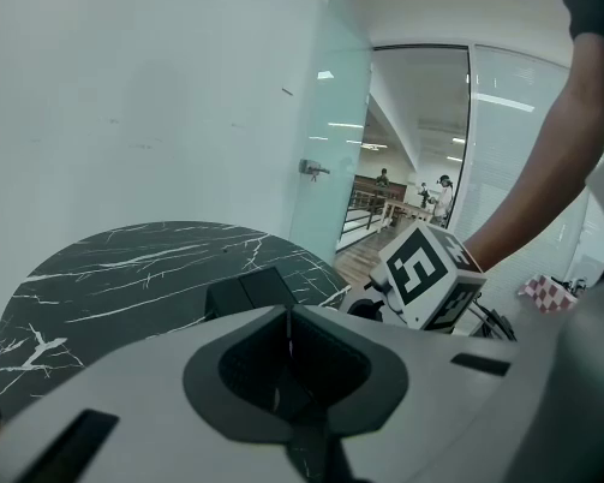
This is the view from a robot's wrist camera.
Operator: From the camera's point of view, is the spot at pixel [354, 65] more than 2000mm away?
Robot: no
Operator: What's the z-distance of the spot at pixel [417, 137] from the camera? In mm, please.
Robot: 3768mm
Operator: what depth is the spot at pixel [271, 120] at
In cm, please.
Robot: 80.8cm
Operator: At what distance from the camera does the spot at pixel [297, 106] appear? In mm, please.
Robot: 880mm
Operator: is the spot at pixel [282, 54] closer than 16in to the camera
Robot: no
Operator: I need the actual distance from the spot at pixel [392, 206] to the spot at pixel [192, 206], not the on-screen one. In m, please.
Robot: 4.438m
